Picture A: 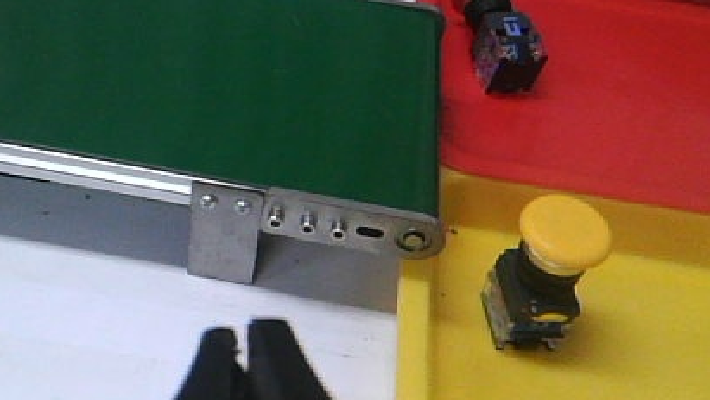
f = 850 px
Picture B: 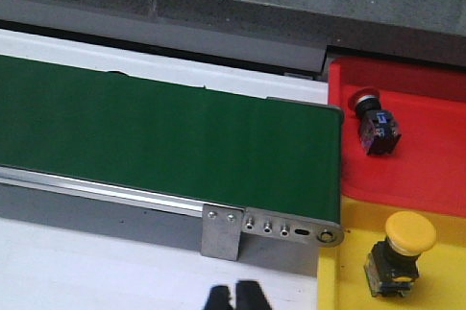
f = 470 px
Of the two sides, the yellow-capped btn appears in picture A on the right.
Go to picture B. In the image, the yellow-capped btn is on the right.
